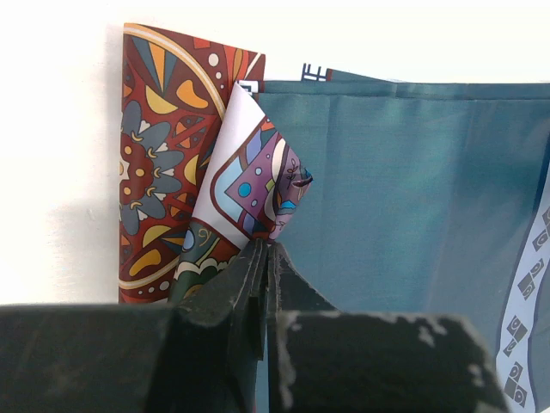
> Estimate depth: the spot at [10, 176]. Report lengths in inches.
4.1 in
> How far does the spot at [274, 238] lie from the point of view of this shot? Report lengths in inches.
5.8 in
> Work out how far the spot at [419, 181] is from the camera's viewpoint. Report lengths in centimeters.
18.9 cm
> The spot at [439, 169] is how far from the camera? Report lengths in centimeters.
19.3 cm
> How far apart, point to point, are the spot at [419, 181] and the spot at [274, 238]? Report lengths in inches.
3.8 in
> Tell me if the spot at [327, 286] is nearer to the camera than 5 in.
no
